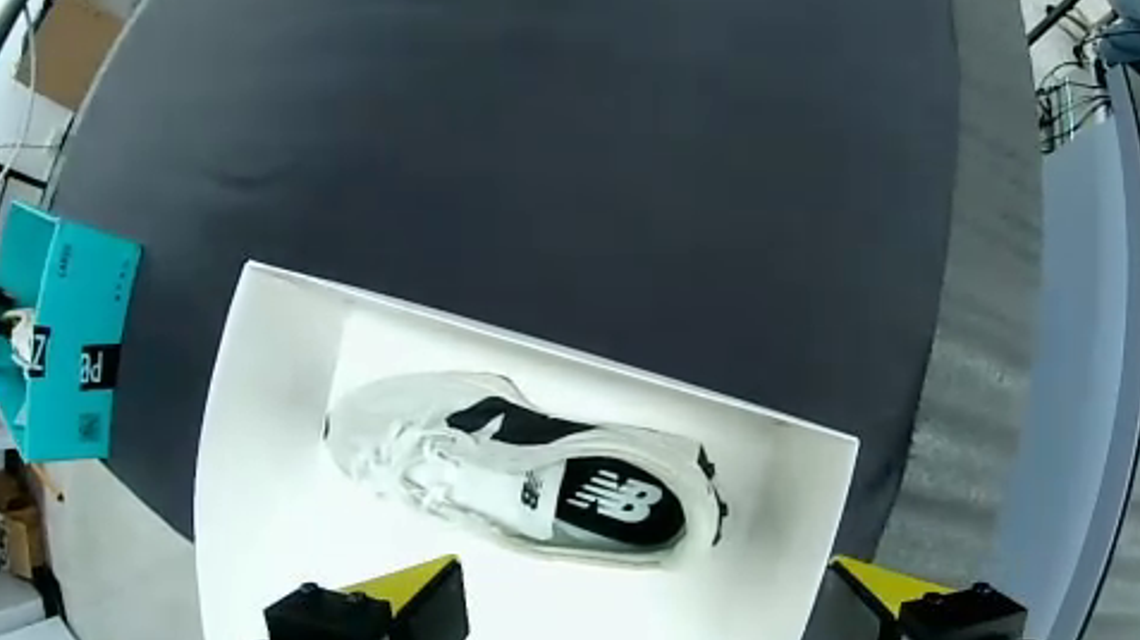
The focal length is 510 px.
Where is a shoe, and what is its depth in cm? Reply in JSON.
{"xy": [452, 445], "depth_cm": 29.0}
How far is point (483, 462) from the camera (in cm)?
28.7
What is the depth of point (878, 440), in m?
0.379
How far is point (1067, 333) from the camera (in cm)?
39.6
